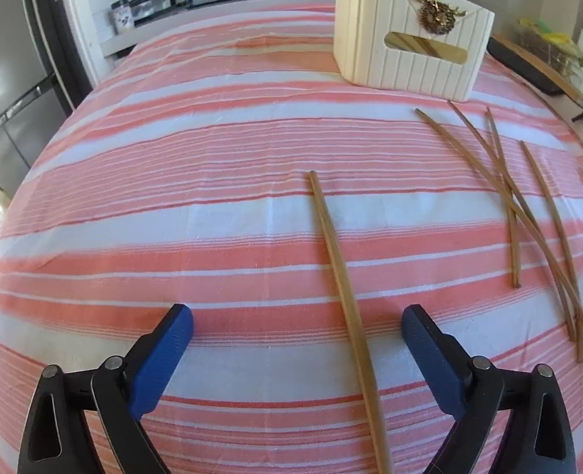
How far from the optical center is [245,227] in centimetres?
13.8

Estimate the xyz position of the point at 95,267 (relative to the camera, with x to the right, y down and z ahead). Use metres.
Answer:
(-0.121, 0.019, 0.127)

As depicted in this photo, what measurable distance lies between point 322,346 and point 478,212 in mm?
131

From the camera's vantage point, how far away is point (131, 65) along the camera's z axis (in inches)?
14.08

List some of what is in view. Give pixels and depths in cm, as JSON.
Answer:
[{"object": "single chopstick", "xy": [340, 276], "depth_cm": 12.1}, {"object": "striped cloth", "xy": [171, 218], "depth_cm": 14.3}, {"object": "white holder", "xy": [407, 62], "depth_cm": 19.6}]

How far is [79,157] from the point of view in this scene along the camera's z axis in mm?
191

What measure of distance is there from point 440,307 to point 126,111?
13.18 inches

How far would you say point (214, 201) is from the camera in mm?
149

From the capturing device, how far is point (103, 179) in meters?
0.168

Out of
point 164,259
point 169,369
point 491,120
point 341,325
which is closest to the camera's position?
point 169,369

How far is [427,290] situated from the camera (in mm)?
114

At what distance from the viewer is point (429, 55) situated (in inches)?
7.24

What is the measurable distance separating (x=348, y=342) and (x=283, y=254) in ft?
0.173

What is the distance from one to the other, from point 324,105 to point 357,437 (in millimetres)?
230

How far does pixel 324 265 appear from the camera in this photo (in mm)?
124

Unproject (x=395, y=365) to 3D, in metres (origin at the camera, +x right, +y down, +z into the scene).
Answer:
(0.045, 0.056, 0.097)

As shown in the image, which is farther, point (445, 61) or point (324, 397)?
point (445, 61)

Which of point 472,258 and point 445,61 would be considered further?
point 445,61
